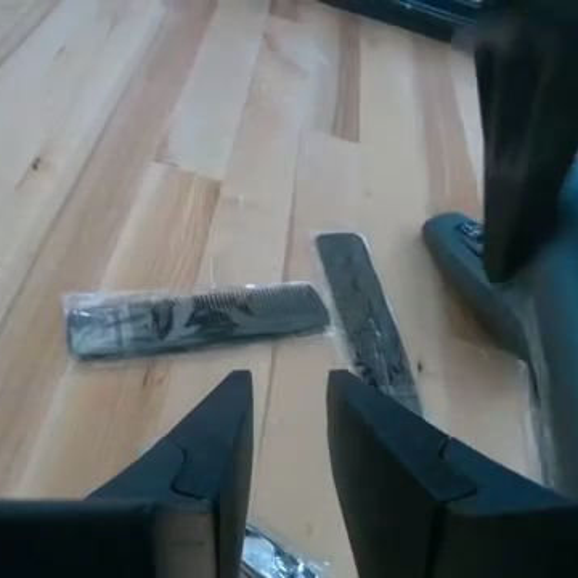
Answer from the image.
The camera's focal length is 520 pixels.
**Question:** What does the packed dark comb measure lengthwise?
**Answer:** 13.0 cm

**Question:** In this picture, how far from the camera is the packed dark comb?
**Answer:** 25.2 cm

